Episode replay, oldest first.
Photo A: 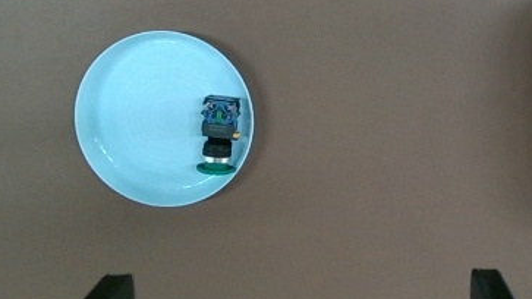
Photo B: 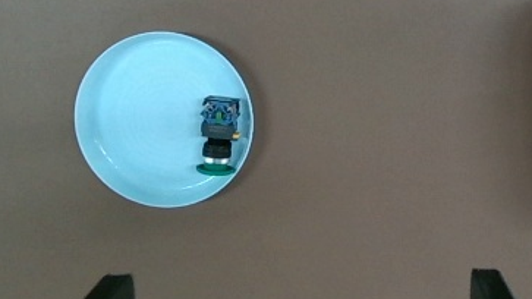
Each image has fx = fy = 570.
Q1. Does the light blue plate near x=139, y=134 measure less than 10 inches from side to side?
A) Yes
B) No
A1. A) Yes

